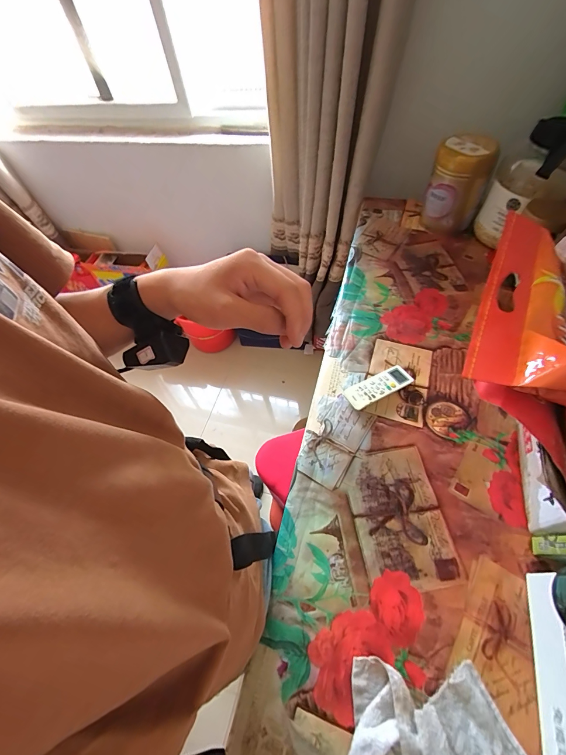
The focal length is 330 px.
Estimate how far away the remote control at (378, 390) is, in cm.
61.6
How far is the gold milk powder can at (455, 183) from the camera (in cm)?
82.5
